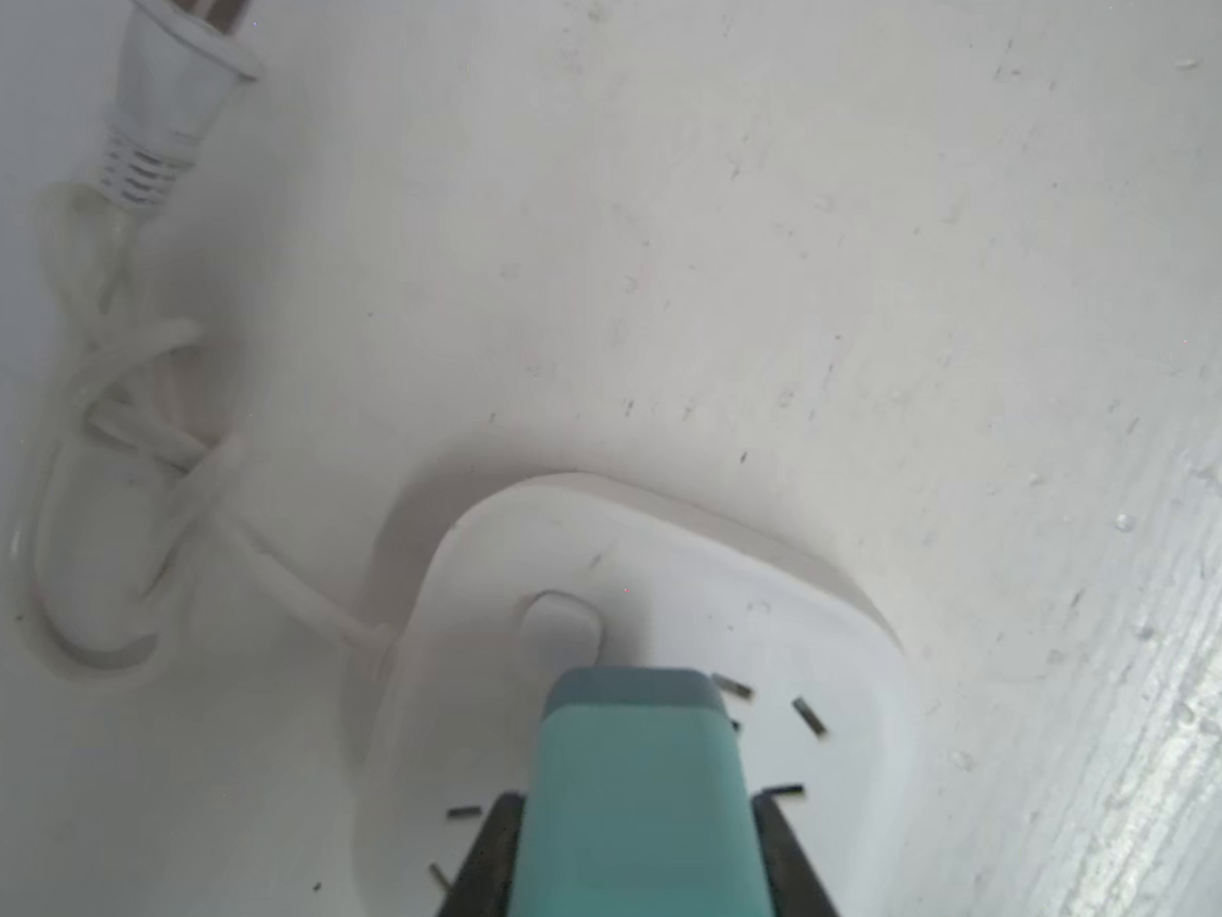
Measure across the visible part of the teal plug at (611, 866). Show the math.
True span ≈ 2.5 cm
Edges: (515, 866), (763, 866)
Apparent span = 763 - 515 = 248 px
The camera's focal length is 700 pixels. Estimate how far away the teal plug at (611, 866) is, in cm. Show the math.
Distance = focal length · true span / apparent span = 700 · 2.5 / 248 = 7.1 cm
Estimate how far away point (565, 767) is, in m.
0.08
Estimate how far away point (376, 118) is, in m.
0.17
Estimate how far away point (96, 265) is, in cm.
18.0
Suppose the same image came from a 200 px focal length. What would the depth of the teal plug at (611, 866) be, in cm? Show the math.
Distance = focal length · true span / apparent span = 200 · 2.5 / 248 = 2.0 cm
